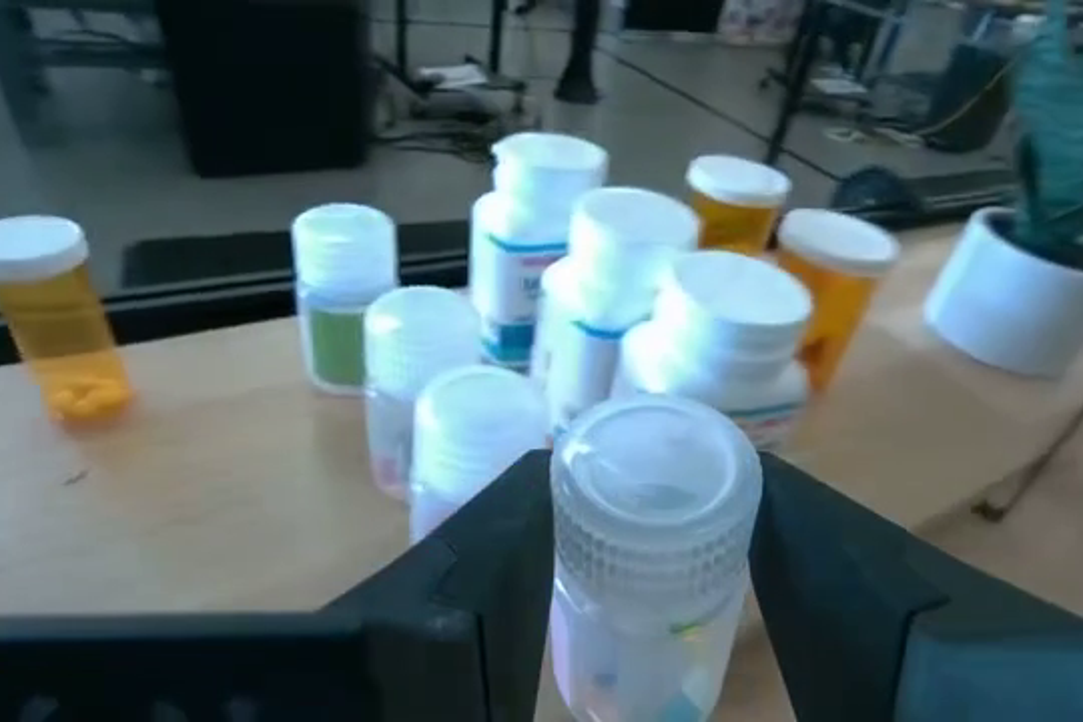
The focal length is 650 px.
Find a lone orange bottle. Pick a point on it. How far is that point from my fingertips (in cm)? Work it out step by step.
Where the fingertips would meet: at (651, 480), depth: about 11.0 cm
Lone orange bottle: at (43, 309), depth: about 18.4 cm
Forward = object depth - fingertip depth = 18.4 - 11.0 = 7.4 cm
Right of the fingertips: about -16.7 cm
Down from the fingertips: about -3.5 cm
Total distance = sqrt(forward^2 + right^2 + down^2) = sqrt(7.4^2 + (-16.7)^2 + (-3.5)^2) = 18.6 cm
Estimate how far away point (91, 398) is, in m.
0.207
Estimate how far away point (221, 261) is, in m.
1.855
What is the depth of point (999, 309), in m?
0.397
